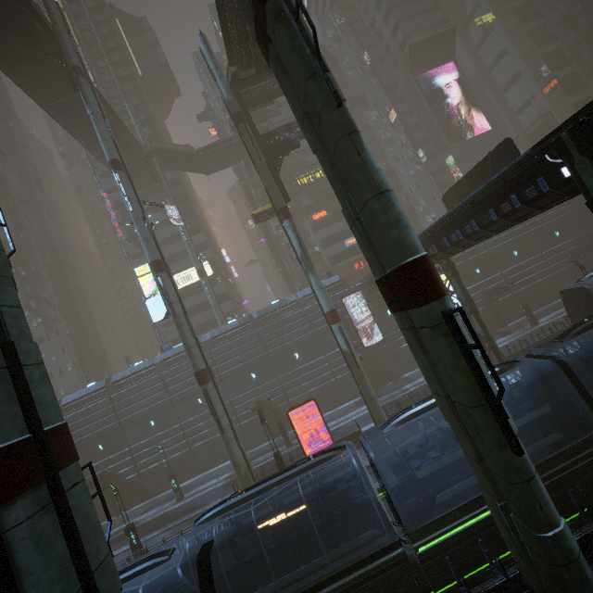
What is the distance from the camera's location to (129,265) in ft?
168

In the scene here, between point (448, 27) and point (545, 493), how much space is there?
228 feet

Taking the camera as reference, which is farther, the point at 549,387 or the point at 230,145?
the point at 230,145

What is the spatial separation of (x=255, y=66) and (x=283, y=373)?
94.7ft

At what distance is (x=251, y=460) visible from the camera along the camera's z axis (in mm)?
29688

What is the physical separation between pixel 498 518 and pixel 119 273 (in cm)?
8371

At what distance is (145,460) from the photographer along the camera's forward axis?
32562mm

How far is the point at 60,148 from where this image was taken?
252 ft

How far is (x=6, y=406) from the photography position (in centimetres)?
690

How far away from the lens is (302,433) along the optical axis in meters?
30.9

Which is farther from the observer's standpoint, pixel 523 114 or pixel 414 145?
pixel 523 114

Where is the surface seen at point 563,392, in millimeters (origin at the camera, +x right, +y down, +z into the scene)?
(10326, 3704, 11453)

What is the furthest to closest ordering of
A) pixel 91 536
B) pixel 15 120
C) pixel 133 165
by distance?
pixel 15 120 → pixel 133 165 → pixel 91 536

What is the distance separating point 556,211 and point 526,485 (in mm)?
44446

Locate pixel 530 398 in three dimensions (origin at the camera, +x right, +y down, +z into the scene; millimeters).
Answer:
(8994, 3936, 11398)

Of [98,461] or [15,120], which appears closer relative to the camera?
[98,461]

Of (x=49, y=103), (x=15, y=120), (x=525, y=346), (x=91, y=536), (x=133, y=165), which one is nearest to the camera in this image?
(x=91, y=536)

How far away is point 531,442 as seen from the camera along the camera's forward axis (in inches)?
481

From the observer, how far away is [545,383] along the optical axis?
479 inches

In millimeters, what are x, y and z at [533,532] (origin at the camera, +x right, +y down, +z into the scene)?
(5227, 5207, 6547)

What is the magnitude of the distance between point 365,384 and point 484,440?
15.5m

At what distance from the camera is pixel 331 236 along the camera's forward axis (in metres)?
46.8

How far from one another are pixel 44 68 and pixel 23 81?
2338 mm
